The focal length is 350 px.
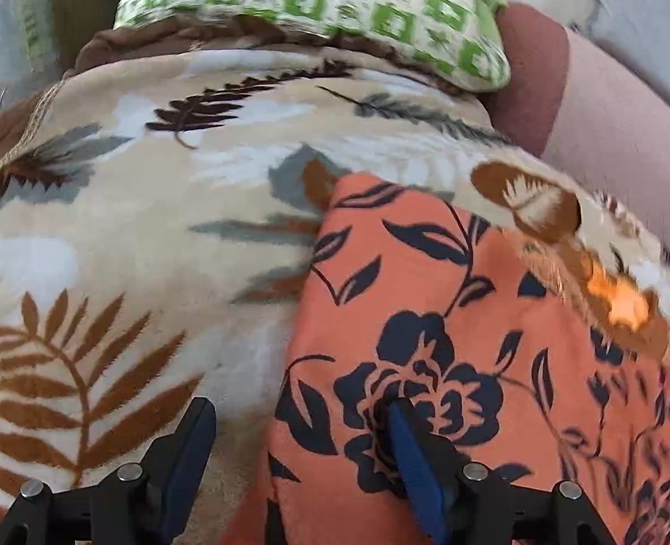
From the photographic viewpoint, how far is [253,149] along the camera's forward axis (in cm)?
22.5

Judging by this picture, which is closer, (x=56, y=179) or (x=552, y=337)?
(x=552, y=337)

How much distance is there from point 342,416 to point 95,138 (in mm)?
285

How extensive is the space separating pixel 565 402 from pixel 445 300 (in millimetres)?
79

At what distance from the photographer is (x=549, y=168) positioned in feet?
1.173

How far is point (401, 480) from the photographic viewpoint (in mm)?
94

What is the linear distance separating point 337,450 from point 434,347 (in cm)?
5.4

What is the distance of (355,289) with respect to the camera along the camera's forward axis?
13.4cm

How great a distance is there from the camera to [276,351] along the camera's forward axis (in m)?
0.137

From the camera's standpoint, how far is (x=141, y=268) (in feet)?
0.489

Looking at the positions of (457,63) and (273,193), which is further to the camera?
(457,63)

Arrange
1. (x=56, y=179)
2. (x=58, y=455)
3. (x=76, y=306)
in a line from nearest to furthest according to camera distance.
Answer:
(x=58, y=455) → (x=76, y=306) → (x=56, y=179)

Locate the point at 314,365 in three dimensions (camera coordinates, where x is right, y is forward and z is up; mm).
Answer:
(-7, 114, -31)

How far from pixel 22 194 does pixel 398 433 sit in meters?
0.283

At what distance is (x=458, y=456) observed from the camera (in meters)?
0.079

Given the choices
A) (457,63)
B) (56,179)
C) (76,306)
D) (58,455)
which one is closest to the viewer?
(58,455)

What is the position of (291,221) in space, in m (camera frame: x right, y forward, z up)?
(-0.023, 0.187, 0.028)

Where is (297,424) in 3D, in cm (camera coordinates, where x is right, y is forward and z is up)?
(-1.1, 10.1, -4.7)

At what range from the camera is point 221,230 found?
0.173m

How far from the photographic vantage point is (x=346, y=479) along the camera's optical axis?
91 mm

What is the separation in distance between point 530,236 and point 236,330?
0.227m

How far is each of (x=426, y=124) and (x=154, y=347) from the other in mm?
296
